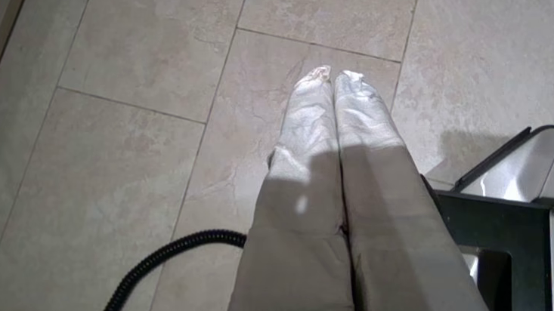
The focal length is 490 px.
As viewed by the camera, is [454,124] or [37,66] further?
[37,66]

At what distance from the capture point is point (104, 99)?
102.7cm

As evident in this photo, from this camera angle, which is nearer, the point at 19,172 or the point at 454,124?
the point at 454,124

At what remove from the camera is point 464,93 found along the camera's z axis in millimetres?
913

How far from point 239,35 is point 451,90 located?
43.6cm

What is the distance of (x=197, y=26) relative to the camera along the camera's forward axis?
3.353 feet

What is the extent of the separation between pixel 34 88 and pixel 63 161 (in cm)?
18.2

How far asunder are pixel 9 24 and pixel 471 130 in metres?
1.011

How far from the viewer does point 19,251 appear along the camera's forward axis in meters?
1.000

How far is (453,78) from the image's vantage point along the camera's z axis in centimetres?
92.1

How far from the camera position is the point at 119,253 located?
0.968 m

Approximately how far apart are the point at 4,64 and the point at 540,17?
1123 mm

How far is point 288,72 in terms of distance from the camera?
972 mm

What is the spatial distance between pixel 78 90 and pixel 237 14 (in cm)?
37.5

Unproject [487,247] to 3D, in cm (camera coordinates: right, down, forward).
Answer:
(18.7, 8.2, 43.8)

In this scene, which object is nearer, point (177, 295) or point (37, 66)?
point (177, 295)

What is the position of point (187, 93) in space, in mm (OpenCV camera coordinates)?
(-182, -127, 999)

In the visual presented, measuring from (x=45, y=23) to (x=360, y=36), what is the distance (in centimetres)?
69.5

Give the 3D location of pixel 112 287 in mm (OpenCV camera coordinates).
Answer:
(-313, 249, 958)

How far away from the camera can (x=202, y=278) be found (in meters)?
0.932

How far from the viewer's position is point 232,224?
37.14 inches
